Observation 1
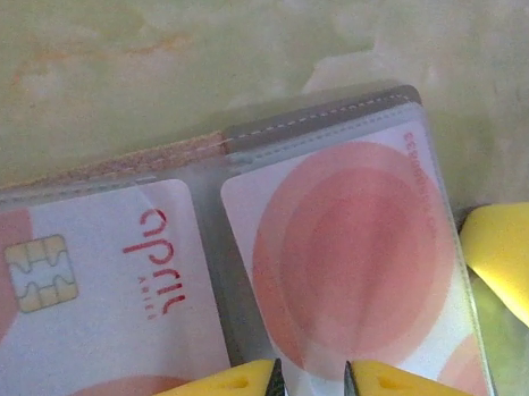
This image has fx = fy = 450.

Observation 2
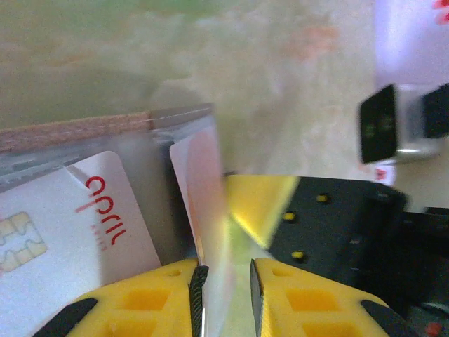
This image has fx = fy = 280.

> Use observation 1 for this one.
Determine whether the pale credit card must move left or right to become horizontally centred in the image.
left
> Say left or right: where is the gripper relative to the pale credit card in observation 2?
right
